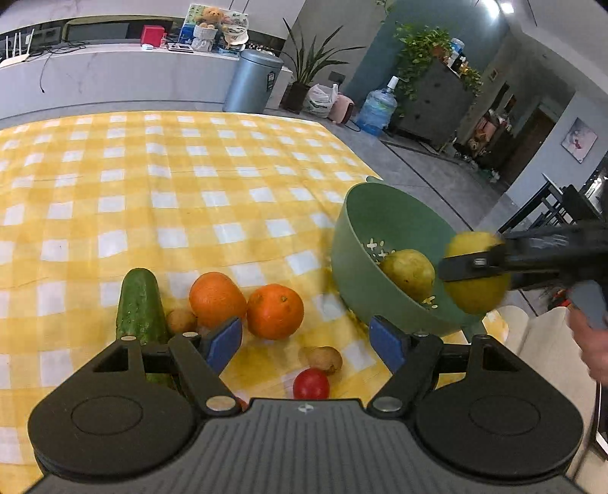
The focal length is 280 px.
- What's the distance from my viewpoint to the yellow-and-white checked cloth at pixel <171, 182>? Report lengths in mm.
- approx. 299 millimeters
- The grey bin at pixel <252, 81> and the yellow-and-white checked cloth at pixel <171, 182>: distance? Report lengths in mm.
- approx. 1332 millimeters
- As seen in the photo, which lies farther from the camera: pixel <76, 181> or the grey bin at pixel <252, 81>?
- the grey bin at pixel <252, 81>
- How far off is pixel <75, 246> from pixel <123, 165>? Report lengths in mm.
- approx. 136 millimeters
